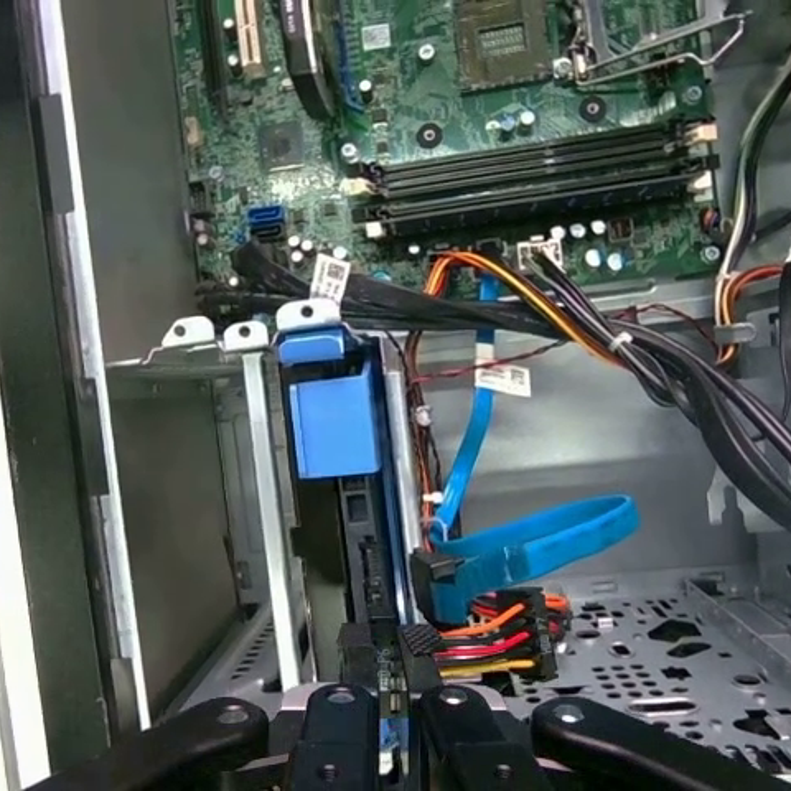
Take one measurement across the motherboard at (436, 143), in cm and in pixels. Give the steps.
Actual span ≈ 24.4 cm
Edge pixels: (185, 143), (714, 143)
Span in the image = 714 - 185 = 529 px
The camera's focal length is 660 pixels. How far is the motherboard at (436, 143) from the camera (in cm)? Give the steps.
Depth = focal length · actual span / span in the image = 660 · 24.4 / 529 = 30.4 cm
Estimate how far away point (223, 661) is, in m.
0.253
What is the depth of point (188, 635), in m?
0.255
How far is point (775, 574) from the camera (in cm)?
28.8
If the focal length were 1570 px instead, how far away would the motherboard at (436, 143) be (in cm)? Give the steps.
Depth = focal length · actual span / span in the image = 1570 · 24.4 / 529 = 72.4 cm
